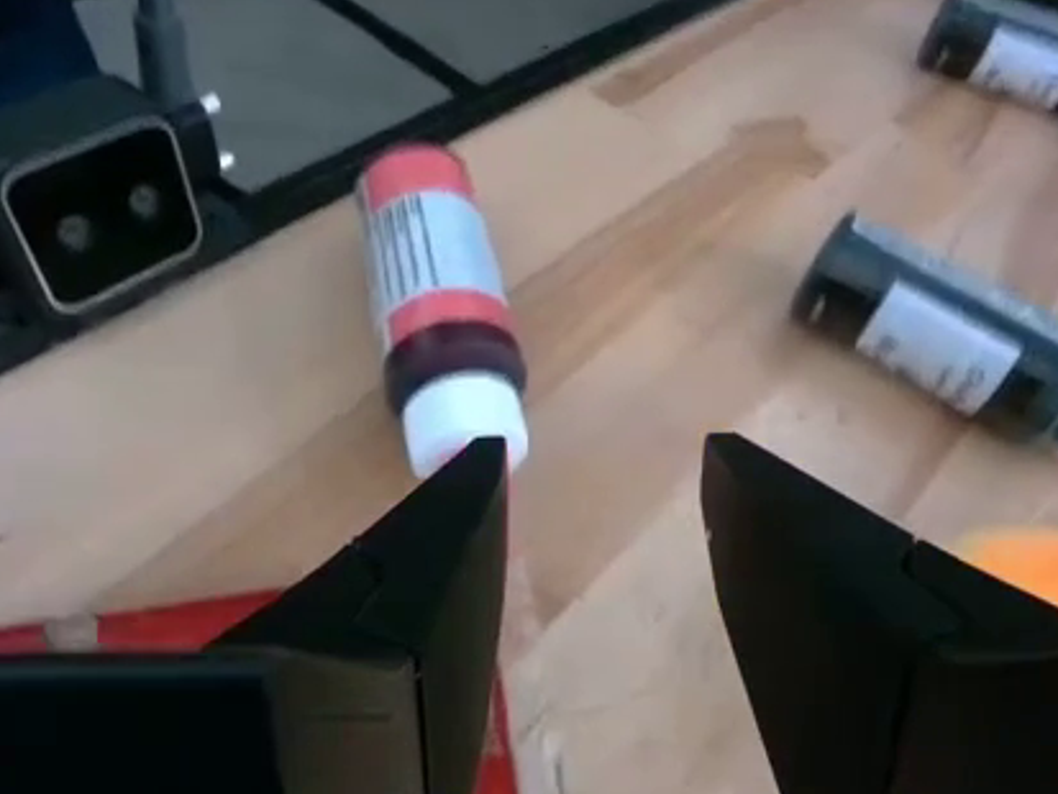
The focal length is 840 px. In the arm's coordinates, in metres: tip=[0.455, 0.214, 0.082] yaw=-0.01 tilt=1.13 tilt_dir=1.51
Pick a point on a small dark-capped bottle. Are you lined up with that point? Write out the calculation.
Small dark-capped bottle: at (454, 362)
Where the gripper would land if it went straight down: (556, 720)
Offset right in the image ~ -0.027 m
Offset up in the image ~ 0.066 m
Image right, in the arm's axes = (cos(yaw), sin(yaw)) = (cos(-0.01), sin(-0.01)) = (1.000, -0.010)
Image up, in the arm's axes = (-sin(yaw), cos(yaw)) = (0.010, 1.000)
Move = offset right * image right + offset up * image up = -0.027 * (1.000, -0.010) + 0.066 * (0.010, 1.000) = (-0.026, 0.066) m
Target = tip + move = (0.455, 0.214) + (-0.026, 0.066) = (0.429, 0.280) m
Length of the move = sqrt((-0.026)**2 + 0.066**2) = 0.071 m
Lined up (within 0.02 m)? 0.071 >= 0.02, so no
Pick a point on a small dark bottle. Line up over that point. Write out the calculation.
Small dark bottle: at (915, 311)
Where the gripper would land if it went straight down: (556, 720)
Offset right in the image ~ 0.095 m
Offset up in the image ~ 0.100 m
Image right, in the arm's axes = (cos(yaw), sin(yaw)) = (cos(-0.01), sin(-0.01)) = (1.000, -0.010)
Image up, in the arm's axes = (-sin(yaw), cos(yaw)) = (0.010, 1.000)
Move = offset right * image right + offset up * image up = 0.095 * (1.000, -0.010) + 0.100 * (0.010, 1.000) = (0.096, 0.099) m
Target = tip + move = (0.455, 0.214) + (0.096, 0.099) = (0.551, 0.313) m
Length of the move = sqrt(0.096**2 + 0.099**2) = 0.138 m
Lined up already (within 0.02 m)? 0.138 >= 0.02, so no
